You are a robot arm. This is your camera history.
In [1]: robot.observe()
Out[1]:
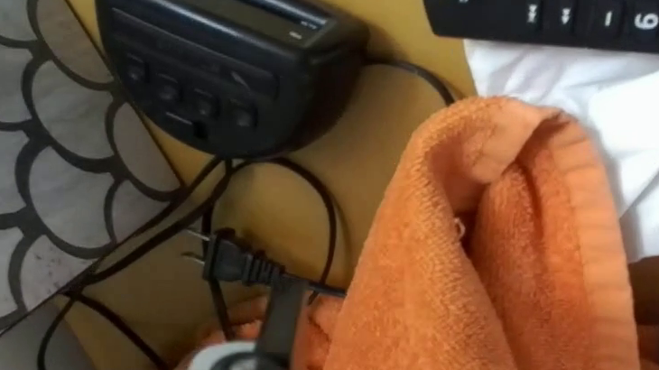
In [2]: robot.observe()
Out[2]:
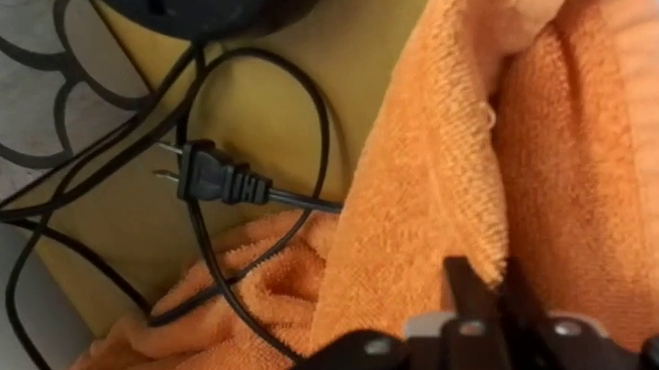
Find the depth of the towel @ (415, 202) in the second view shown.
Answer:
7.1 inches.
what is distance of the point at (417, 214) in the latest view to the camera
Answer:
7.1 inches.
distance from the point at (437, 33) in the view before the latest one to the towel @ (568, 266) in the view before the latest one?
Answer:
3.6 inches.
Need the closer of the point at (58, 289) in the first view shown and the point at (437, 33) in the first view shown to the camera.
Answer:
The point at (437, 33) in the first view shown.
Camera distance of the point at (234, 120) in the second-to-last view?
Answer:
9.8 inches.
